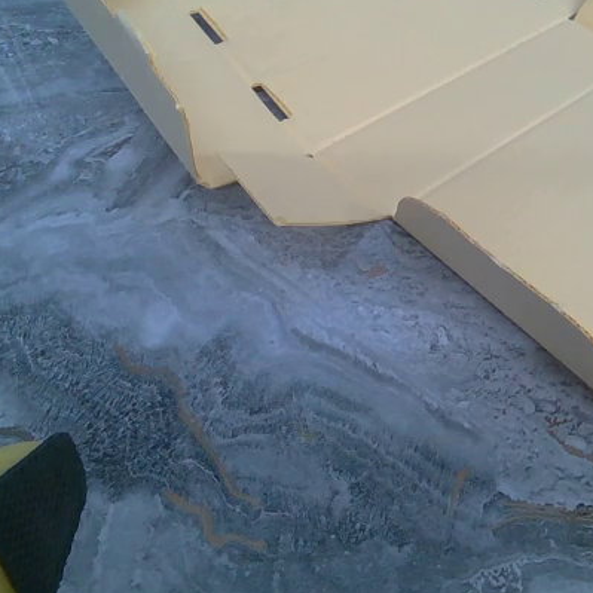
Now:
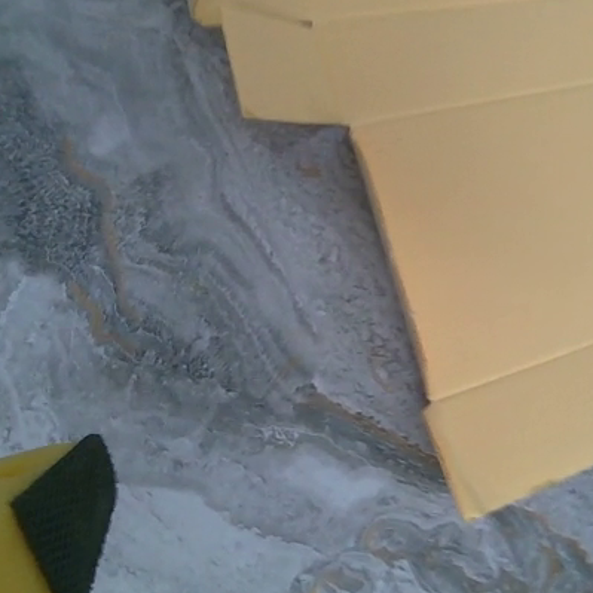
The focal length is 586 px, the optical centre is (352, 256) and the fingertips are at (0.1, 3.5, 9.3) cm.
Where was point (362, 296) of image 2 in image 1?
[499, 366]
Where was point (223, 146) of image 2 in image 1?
[276, 285]
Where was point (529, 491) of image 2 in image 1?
out of view
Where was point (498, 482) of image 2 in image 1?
out of view
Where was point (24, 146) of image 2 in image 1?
[77, 368]
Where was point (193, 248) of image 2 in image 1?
[287, 395]
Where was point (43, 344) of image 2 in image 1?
[153, 579]
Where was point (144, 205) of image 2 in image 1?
[218, 374]
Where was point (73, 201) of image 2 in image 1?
[141, 401]
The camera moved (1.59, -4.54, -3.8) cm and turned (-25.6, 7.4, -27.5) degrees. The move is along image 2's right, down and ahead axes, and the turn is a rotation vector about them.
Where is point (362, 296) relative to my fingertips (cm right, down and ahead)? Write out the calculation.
In image 1: (499, 366)
Lens distortion: small
Corrected for the turn = (499, 366) rotated by (25.6, -7.4, 27.5) degrees = (418, 147)
Parallax in y = 147 - 296 = -149 px
Pixels from centre = 147 - 256 = -109 px
Depth = (focal length × move down - pixels from centre × move ahead) / parallax = (586 × (-4.54) - (-109) × (-3.8)) / (-149) = (-2660.44 - 414.2) / (-149) = -3074.64 / (-149) = 20.6 cm
Right of the camera = (x - centre x) × depth / focal length = (362 - 352) × 20.6 / 586 = 0.4 cm
Down from the camera = (y - centre y) × depth / focal length = (296 - 256) × 20.6 / 586 = 1.4 cm
Offset = (right, down, depth) - fingertips = (0.4, 1.4, 20.6) - (0.1, 3.5, 9.3) = (0.3, -2.1, 11.3) cm
Between the fingers? no
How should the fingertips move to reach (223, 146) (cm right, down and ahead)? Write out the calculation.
In image 1: (276, 285)
Lens distortion: small
Corrected for the turn = (276, 285) rotated by (25.6, -7.4, 27.5) degrees = (250, -48)
Parallax in y = -48 - 146 = -194 px
Pixels from centre = -48 - 256 = -304 px
Depth = (focal length × move down - pixels from centre × move ahead) / parallax = (586 × (-4.54) - (-304) × (-3.8)) / (-194) = (-2660.44 - 1155.2) / (-194) = -3815.64 / (-194) = 19.7 cm
Right of the camera = (x - centre x) × depth / focal length = (223 - 352) × 19.7 / 586 = -4.3 cm
Down from the camera = (y - centre y) × depth / focal length = (146 - 256) × 19.7 / 586 = -3.7 cm
Offset = (right, down, depth) - fingertips = (-4.3, -3.7, 19.7) - (0.1, 3.5, 9.3) = (-4.4, -7.2, 10.4) cm
Between the fingers? no
